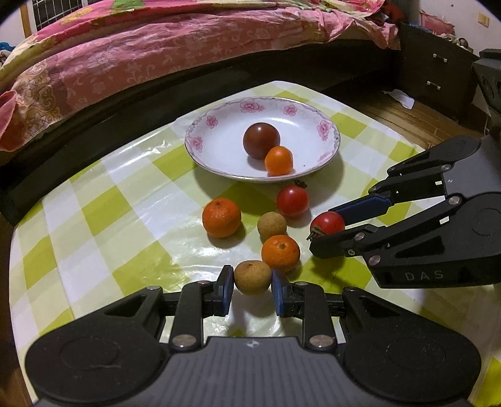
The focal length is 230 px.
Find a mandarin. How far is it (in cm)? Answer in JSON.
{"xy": [221, 218], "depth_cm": 19.0}
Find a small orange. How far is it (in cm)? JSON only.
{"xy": [279, 160], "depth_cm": 22.4}
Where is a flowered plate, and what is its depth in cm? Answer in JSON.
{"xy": [200, 147], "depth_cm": 26.2}
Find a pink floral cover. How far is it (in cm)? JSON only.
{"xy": [157, 53], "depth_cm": 27.0}
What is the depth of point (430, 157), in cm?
13.2
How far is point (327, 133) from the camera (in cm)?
26.2
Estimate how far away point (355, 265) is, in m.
0.18
